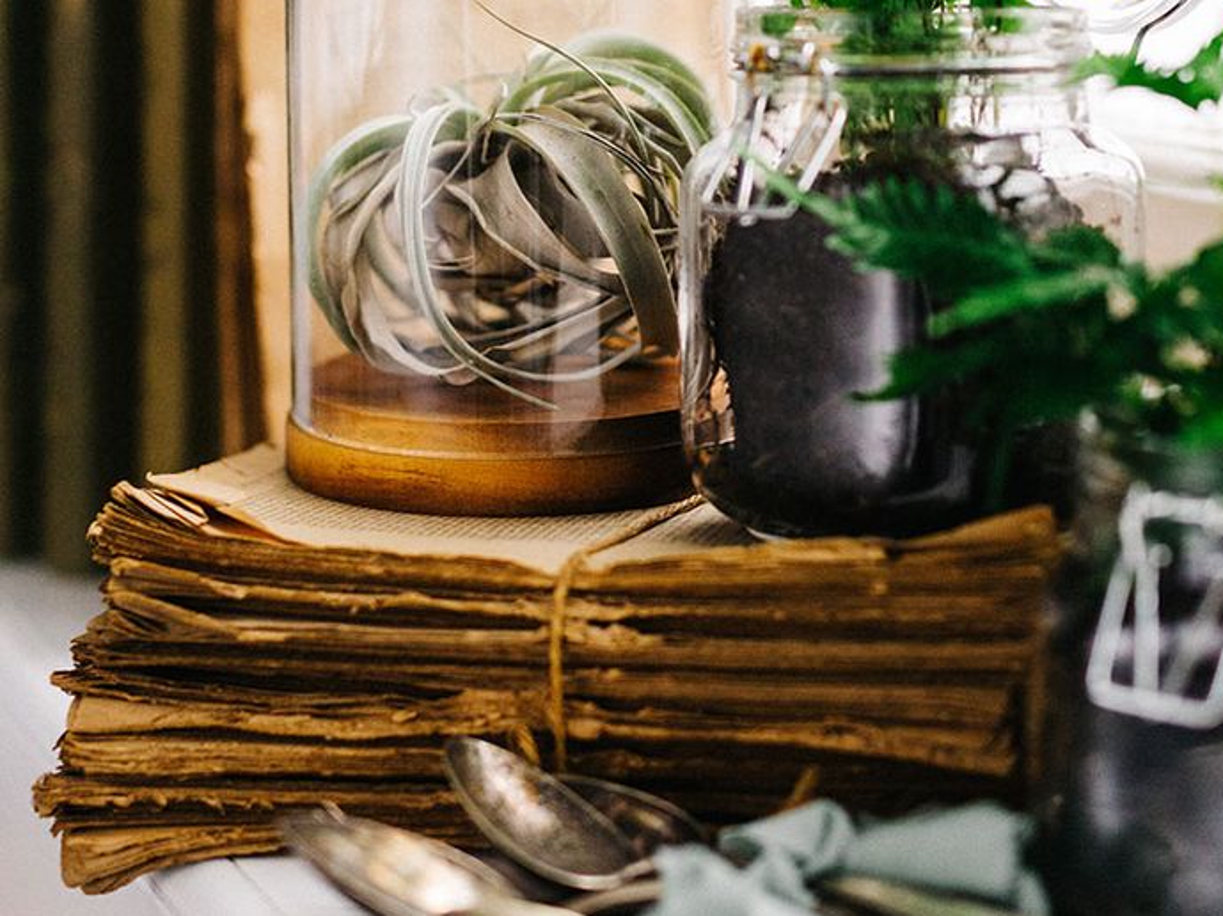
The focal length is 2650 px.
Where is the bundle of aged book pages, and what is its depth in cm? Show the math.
Position in the image: (519, 659)
Edges: (57, 680), (1037, 652)
Span in the image = √((1037 - 57)² + (680 - 652)²) = 980 px
True span ≈ 21.7 cm
Distance from the camera = focal length × true span / span in the image = 2650 × 21.7 / 980 = 58.7 cm
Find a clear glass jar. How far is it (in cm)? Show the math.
Position in the image: (844, 315)
Edges: (762, 531), (964, 13)
Span in the image = √((964 - 762)² + (531 - 13)²) = 556 px
True span ≈ 12.2 cm
Distance from the camera = focal length × true span / span in the image = 2650 × 12.2 / 556 = 58.1 cm
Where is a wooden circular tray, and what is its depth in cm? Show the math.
Position in the image: (489, 444)
Edges: (286, 441), (680, 444)
Span in the image = √((680 - 286)² + (444 - 441)²) = 394 px
True span ≈ 9.9 cm
Distance from the camera = focal length × true span / span in the image = 2650 × 9.9 / 394 = 66.6 cm
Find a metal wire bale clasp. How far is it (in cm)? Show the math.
Position in the image: (1195, 632)
Edges: (1154, 721), (1202, 497)
Span in the image = √((1202 - 1154)² + (721 - 497)²) = 229 px
True span ≈ 4.1 cm
Distance from the camera = focal length × true span / span in the image = 2650 × 4.1 / 229 = 47.4 cm
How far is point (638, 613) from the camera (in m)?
0.57
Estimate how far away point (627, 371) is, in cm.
69.1
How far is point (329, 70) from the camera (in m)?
0.72
